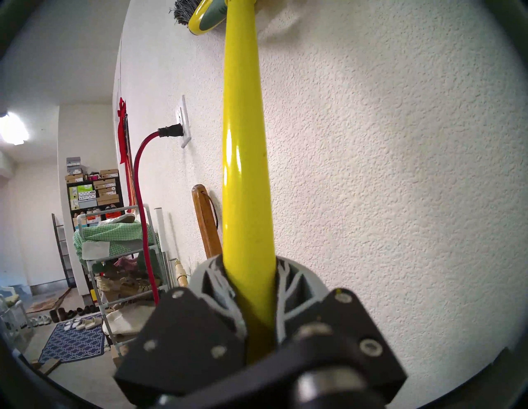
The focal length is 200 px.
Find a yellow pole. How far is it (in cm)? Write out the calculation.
Position in the image: (246, 142)
Endpoints: (222, 182), (269, 178)
Apparent size = sqrt((269 - 222)^2 + (182 - 178)^2) = 47 px
Actual size: about 2.5 cm
Distance from the camera = focal length * actual size / apparent size = 200 * 2.5 / 47 = 10.6 cm
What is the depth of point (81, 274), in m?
2.343
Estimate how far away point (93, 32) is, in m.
1.628
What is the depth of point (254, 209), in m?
0.099
